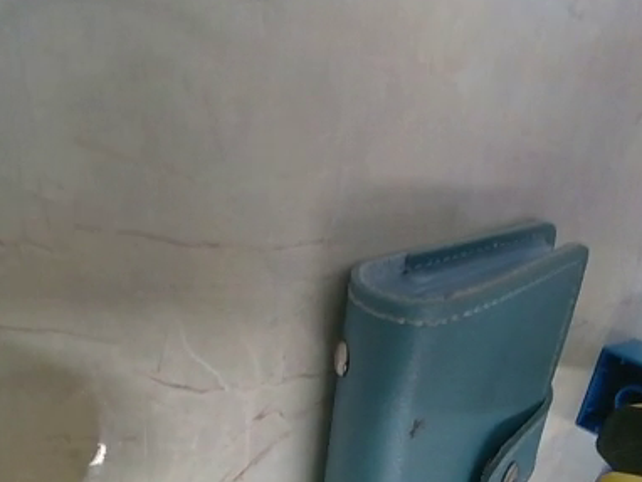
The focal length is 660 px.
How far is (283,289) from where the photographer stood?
0.110m

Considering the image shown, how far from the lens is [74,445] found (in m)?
0.090

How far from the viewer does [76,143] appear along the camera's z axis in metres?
0.079

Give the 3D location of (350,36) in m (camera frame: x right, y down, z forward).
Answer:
(0.005, -0.031, 0.104)

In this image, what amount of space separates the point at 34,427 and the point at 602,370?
0.672 feet

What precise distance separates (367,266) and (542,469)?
0.152 metres

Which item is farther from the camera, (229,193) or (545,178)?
(545,178)

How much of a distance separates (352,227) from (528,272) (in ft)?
0.131

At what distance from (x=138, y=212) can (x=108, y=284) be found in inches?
0.41

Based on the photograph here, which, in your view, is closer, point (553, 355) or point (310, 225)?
point (310, 225)

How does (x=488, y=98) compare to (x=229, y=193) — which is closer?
(x=229, y=193)

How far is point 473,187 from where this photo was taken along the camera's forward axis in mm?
141

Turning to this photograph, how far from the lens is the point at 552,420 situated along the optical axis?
219mm

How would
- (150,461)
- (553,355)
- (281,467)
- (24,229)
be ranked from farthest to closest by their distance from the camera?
(553,355)
(281,467)
(150,461)
(24,229)

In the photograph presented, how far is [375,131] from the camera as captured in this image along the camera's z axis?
0.115m

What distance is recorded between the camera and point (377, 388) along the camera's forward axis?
4.31 inches

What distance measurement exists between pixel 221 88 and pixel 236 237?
2.2 cm

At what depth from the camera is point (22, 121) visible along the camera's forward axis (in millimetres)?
74

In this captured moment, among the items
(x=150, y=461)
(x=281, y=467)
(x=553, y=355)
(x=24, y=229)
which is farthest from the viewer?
(x=553, y=355)

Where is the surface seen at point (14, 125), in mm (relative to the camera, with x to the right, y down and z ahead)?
(-34, -13, 73)

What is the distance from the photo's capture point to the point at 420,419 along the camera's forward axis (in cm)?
11.5

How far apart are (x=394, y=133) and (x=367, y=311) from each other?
3.2cm

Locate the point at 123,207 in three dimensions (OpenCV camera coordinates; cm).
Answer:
(-2.5, -0.4, 8.5)
